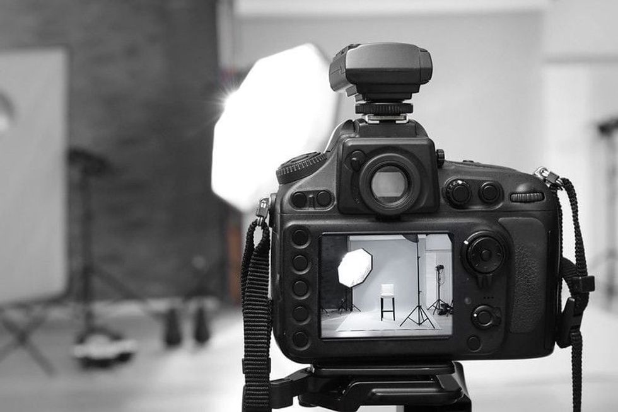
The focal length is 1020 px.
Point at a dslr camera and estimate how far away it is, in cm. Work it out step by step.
Location: (408, 237)
Endpoints: (330, 68), (501, 358)
Span in pixels = √((501 - 330)² + (358 - 68)²) = 337 px
Real span ≈ 17.1 cm
Distance from the camera = focal length × real span / span in pixels = 1020 × 17.1 / 337 = 51.8 cm
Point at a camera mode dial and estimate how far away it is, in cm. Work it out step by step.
Location: (299, 167)
Endpoints: (277, 178), (325, 155)
Span in pixels = √((325 - 277)² + (178 - 155)²) = 53 px
Real span ≈ 2.8 cm
Distance from the camera = focal length × real span / span in pixels = 1020 × 2.8 / 53 = 53.9 cm
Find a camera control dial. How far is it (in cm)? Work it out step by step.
Location: (483, 256)
Endpoints: (482, 232), (483, 287)
Span in pixels = √((483 - 482)² + (287 - 232)²) = 55 px
Real span ≈ 2.8 cm
Distance from the camera = focal length × real span / span in pixels = 1020 × 2.8 / 55 = 51.9 cm
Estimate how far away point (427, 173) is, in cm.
51.1
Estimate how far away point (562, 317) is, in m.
0.542
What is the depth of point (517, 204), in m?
0.527
